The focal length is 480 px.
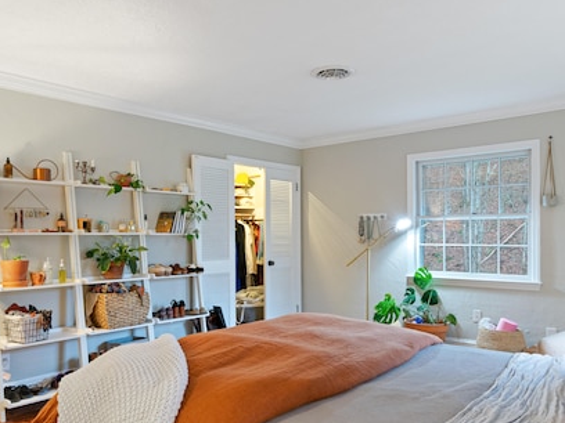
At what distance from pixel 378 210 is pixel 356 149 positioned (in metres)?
0.74

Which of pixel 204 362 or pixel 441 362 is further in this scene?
pixel 441 362

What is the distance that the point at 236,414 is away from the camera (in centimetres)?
144

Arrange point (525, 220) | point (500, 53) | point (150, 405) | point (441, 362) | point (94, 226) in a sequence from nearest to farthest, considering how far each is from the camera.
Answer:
point (150, 405) < point (441, 362) < point (500, 53) < point (94, 226) < point (525, 220)

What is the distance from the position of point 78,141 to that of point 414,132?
10.7 ft

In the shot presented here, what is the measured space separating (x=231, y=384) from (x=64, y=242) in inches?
103

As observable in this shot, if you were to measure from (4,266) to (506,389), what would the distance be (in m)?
3.07

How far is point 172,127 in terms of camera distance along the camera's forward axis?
15.0 feet

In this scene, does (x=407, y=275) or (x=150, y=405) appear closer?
(x=150, y=405)

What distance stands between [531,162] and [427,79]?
1.51 metres

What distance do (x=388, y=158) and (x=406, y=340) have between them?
3.08m

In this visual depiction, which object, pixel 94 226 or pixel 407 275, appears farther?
pixel 407 275

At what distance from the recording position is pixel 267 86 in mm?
3780

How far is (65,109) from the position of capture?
3.76m

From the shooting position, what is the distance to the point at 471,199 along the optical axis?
16.0 feet

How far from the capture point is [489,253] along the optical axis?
4.77 meters

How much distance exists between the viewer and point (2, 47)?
9.52ft

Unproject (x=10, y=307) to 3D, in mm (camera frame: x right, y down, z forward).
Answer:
(-1916, 675, 3226)

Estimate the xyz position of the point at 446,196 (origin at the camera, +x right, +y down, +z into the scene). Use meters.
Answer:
(1.63, -0.14, 5.02)

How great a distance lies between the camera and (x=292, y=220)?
19.2 feet

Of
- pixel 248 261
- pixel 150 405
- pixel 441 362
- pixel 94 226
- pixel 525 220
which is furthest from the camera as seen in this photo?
pixel 248 261

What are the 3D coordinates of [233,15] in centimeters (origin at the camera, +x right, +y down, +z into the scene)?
(-26, -102, 259)

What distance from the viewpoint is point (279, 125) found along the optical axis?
5.07m
